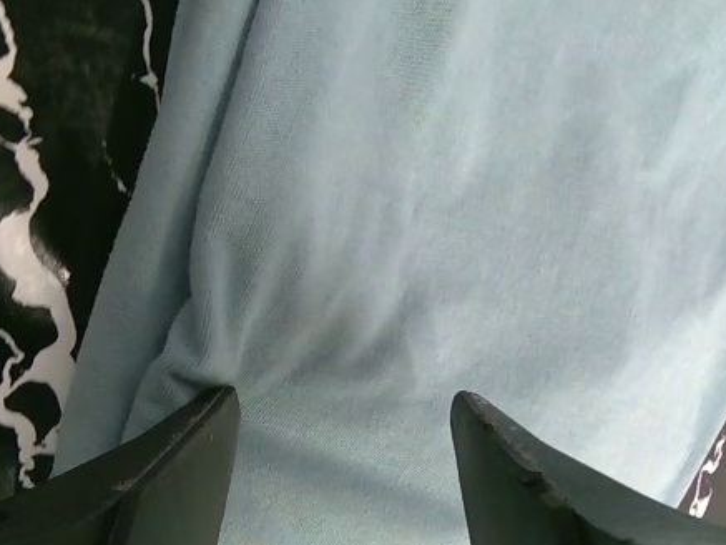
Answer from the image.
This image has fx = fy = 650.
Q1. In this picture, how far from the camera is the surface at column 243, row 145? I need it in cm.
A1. Looks like 13.4 cm.

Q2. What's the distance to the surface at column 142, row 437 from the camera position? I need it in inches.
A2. About 4.2 in from the camera.

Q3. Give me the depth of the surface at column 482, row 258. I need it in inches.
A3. The camera is 7.2 in from the surface at column 482, row 258.

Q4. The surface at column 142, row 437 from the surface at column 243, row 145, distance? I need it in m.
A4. About 0.062 m apart.

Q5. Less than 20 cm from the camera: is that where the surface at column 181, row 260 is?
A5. yep

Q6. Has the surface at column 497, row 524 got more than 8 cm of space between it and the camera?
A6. yep

